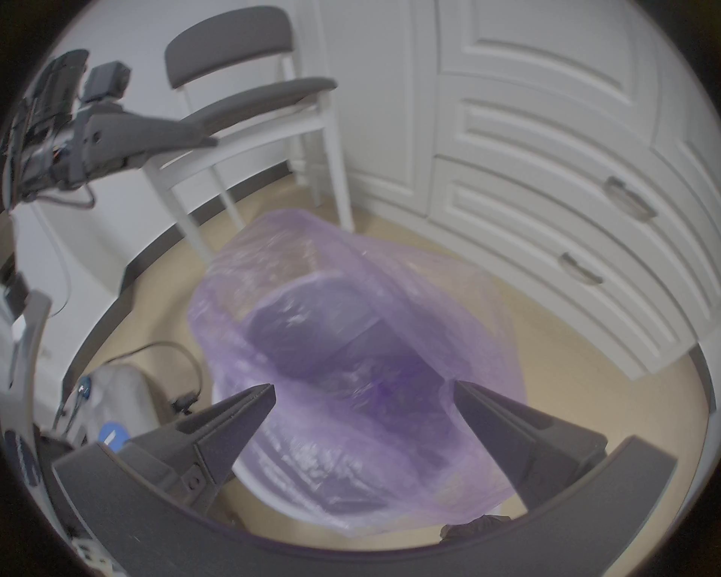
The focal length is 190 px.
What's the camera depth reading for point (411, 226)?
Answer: It's 23.8 in away.
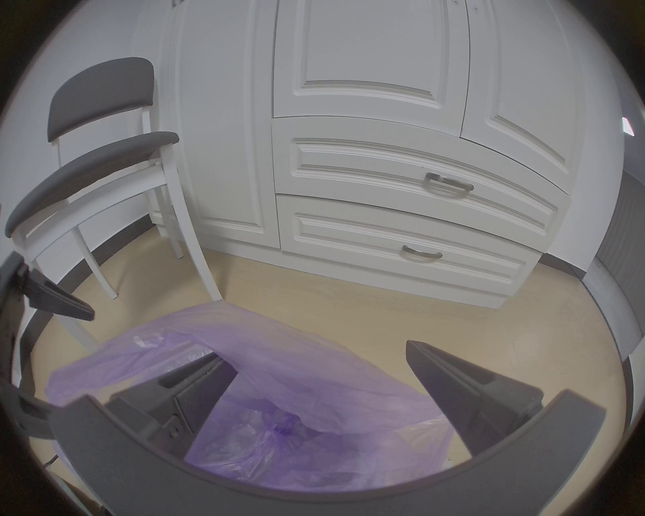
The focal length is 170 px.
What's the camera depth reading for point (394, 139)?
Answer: It's 11.3 in away.
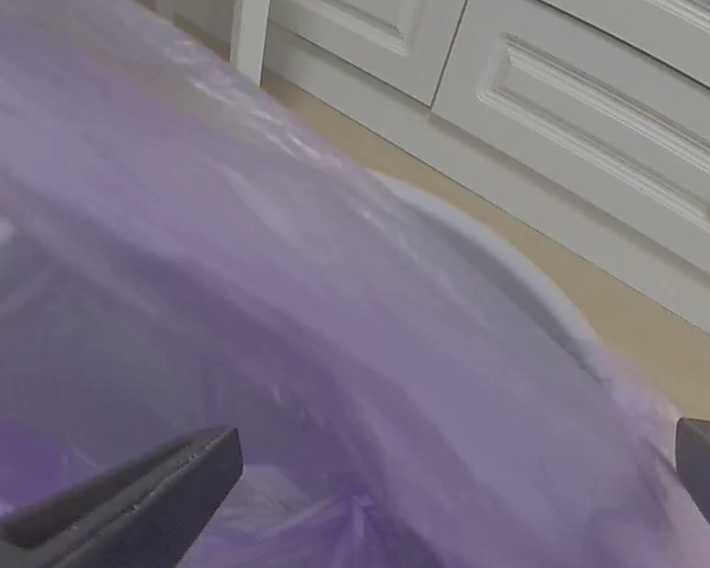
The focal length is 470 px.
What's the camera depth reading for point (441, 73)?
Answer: It's 20.6 in away.
